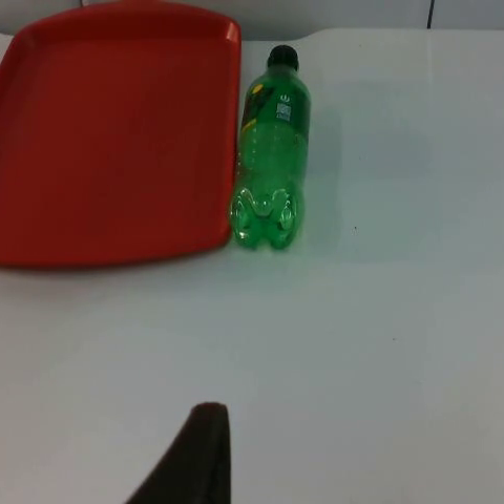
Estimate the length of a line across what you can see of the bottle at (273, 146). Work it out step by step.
True span ≈ 5.6 cm
Opposite edges: (240, 144), (307, 149)
Span in the image = √((307 − 240)² + (149 − 144)²) = 67 px
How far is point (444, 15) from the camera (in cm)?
70.4
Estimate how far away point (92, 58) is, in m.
0.71
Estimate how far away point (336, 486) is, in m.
0.39
